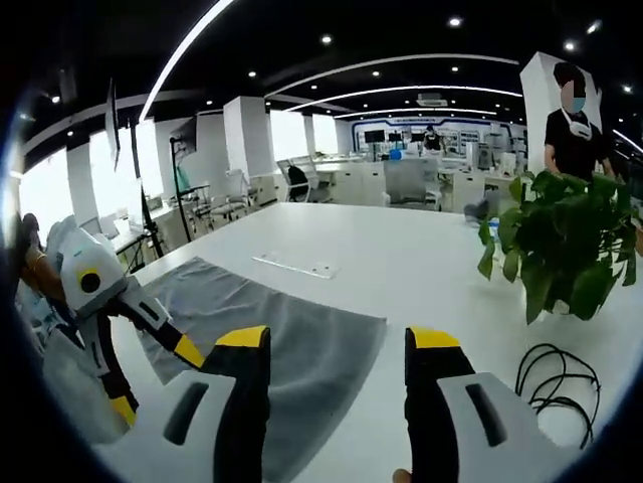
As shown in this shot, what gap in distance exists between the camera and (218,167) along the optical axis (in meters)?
4.441

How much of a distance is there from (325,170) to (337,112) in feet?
12.744

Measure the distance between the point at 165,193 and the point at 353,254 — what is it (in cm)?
482.1

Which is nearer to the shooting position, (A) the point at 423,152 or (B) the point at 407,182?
(B) the point at 407,182

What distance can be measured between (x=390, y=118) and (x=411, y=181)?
4.451m

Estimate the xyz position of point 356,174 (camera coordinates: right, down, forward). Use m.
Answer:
(0.323, -0.812, 2.787)

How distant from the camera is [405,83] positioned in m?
3.961

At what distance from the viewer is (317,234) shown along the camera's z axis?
0.777m

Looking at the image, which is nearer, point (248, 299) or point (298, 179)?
point (248, 299)

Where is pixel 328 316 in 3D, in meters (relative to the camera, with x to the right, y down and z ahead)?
(-0.008, 0.159, 0.390)

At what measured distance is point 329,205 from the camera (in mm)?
1145

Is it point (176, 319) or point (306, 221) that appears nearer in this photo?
point (176, 319)

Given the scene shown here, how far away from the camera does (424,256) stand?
559 millimetres

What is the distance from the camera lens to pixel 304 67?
3168 millimetres

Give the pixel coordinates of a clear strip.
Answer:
[293, 265]

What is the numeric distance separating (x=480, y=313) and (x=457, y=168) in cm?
256.0

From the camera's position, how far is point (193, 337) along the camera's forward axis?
32.9 centimetres

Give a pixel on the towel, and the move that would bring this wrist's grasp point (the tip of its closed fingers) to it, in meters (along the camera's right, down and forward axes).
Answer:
[301,337], offset (-0.065, 0.128, 0.216)

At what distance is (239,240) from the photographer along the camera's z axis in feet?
2.625
